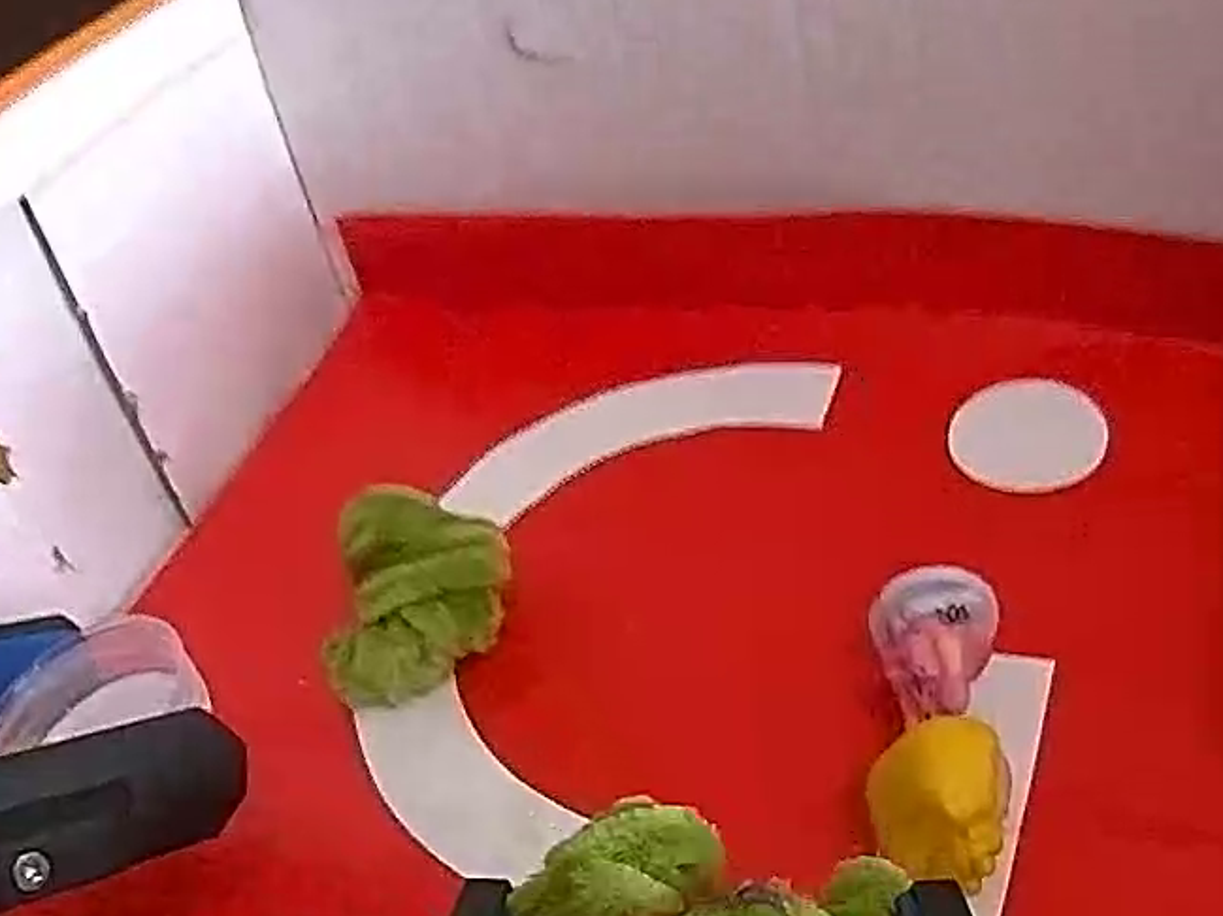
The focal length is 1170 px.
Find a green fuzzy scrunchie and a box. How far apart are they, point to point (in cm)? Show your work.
Green fuzzy scrunchie: pixel (423, 568), depth: about 19.5 cm
Box: pixel (862, 40), depth: about 21.3 cm
Gap in the image plane: about 13.4 cm
Depth gap = 21.3 - 19.5 = 1.8 cm
Straight-line distance = sqrt(gap in the image plane^2 + depth gap^2) = sqrt(13.4^2 + 1.8^2) = 13.5 cm
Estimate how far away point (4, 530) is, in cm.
21.0
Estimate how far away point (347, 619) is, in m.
0.223
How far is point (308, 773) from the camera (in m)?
0.198
